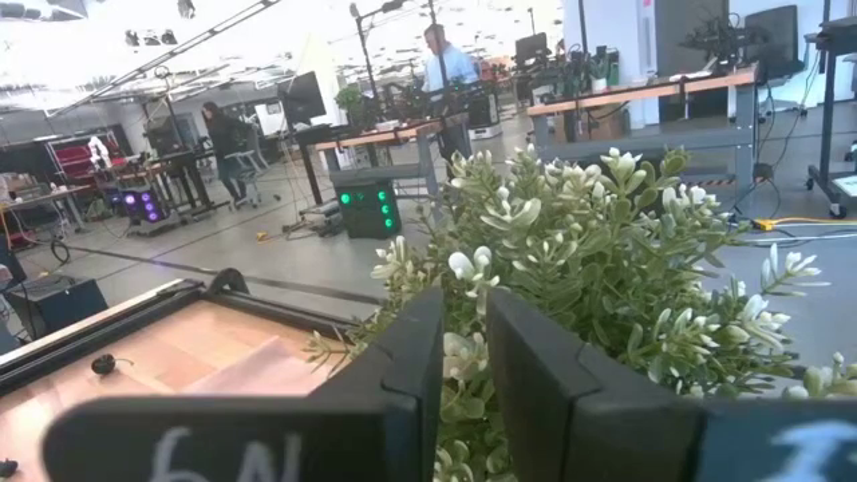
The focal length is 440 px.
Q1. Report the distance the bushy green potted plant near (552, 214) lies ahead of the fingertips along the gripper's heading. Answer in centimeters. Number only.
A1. 2.8

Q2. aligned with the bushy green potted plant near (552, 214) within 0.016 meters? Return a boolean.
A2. False

